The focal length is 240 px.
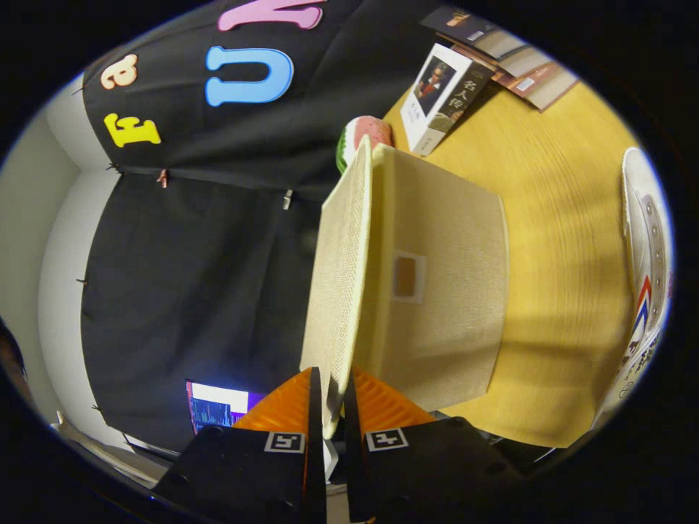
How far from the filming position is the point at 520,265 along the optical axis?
0.23m

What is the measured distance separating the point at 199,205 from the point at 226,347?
0.83 m

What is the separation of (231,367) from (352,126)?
1201 mm

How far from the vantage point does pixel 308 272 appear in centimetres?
107.9

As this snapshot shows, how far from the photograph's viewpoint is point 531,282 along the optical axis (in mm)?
209

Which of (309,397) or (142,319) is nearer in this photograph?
(309,397)

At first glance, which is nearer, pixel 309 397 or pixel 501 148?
pixel 309 397

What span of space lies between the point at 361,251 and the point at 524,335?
8.74 inches

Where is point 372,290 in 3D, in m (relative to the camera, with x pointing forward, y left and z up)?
(0.160, -0.016, -0.022)

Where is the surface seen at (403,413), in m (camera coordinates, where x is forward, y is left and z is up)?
(0.084, -0.026, -0.077)

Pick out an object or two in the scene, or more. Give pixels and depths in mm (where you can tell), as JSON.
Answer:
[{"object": "lit screen", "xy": [219, 403], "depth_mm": 692}, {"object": "lid", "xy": [338, 277]}, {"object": "white shoe", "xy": [648, 269]}, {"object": "black cloth wall", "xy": [186, 292], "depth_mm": 946}]

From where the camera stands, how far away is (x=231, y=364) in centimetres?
94.1

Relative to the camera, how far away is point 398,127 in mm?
531

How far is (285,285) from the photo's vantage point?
1055 mm

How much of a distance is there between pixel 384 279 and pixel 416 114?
16.82 inches

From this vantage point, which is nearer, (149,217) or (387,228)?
(387,228)

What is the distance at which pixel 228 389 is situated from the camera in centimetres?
71.6

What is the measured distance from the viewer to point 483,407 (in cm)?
21.1
